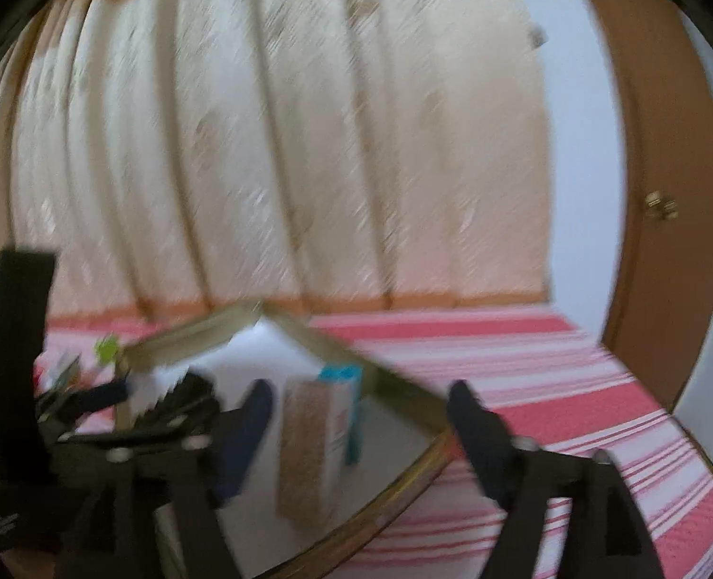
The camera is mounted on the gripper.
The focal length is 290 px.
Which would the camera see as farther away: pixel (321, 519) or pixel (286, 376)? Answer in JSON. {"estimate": "pixel (286, 376)"}
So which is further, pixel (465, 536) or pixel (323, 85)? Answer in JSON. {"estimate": "pixel (323, 85)"}
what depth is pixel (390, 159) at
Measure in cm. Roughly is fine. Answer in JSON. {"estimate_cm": 32}
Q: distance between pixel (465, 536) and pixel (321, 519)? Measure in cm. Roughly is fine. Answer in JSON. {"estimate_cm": 9}
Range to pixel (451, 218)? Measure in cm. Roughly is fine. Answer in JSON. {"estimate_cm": 35}
